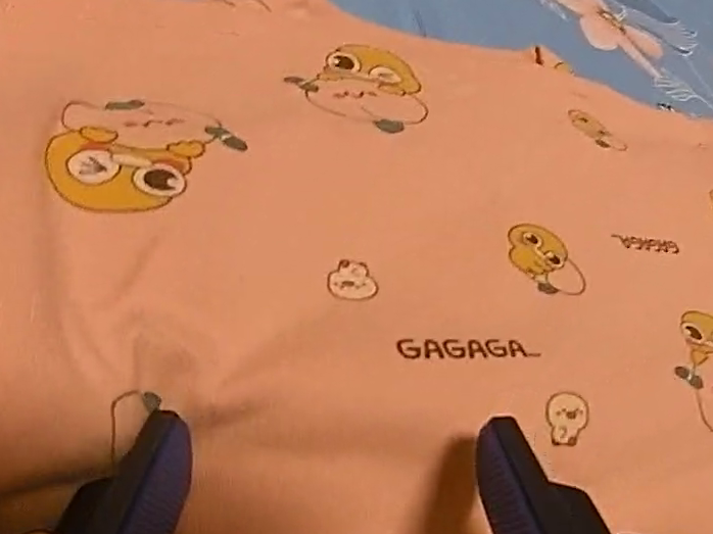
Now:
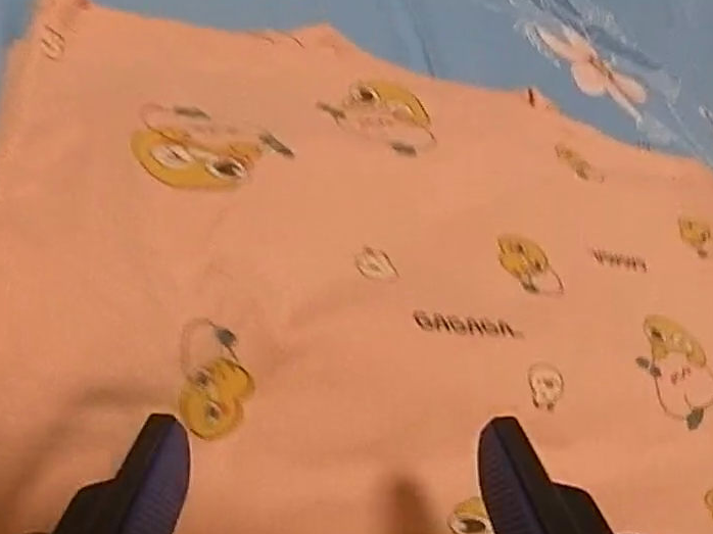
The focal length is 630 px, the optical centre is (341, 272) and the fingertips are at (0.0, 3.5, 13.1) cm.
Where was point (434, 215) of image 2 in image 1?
[427, 208]
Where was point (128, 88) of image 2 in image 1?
[52, 78]
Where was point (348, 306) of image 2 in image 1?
[319, 338]
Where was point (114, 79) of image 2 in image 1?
[36, 68]
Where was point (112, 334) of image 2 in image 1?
[19, 401]
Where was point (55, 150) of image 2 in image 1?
out of view
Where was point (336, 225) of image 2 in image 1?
[304, 232]
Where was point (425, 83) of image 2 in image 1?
[415, 44]
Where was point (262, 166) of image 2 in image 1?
[204, 170]
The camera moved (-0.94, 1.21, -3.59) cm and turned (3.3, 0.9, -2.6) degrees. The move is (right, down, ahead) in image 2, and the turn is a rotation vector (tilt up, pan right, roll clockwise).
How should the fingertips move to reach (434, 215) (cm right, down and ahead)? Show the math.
In image 1: (427, 208)
Lens distortion: small
Corrected for the turn = (427, 208) rotated by (-3.3, -0.9, 2.6) degrees = (419, 248)
Parallax in y = 248 − 215 = 33 px
Pixels from centre = 248 − 272 = -24 px
Depth = (focal length × move down − pixels from centre × move ahead) / parallax = (630 × 1.21 − (-24) × (-3.59)) / 33 = (762.3 − 86.16) / 33 = 676.14 / 33 = 20.5 cm
Right of the camera = (x − centre x) × depth / focal length = (434 − 341) × 20.5 / 630 = 3.0 cm
Down from the camera = (y − centre y) × depth / focal length = (215 − 272) × 20.5 / 630 = -1.9 cm
Offset = (right, down, depth) − fingertips = (3.0, -1.9, 20.5) − (0.0, 3.5, 13.1) = (3.0, -5.4, 7.4) cm
Would closing now pinch that exact spot? no
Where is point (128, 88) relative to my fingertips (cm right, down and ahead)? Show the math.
In image 1: (52, 78)
Lens distortion: too large to triangulate
Depth ≈ 18.8 cm
Right of the camera ≈ -6.9 cm
Down from the camera ≈ -5.9 cm
Offset = (right, down, depth) − fingertips = (-6.9, -5.9, 18.8) − (0.0, 3.5, 13.1) = (-6.9, -9.4, 5.7) cm
Would closing now pinch that exact spot? no
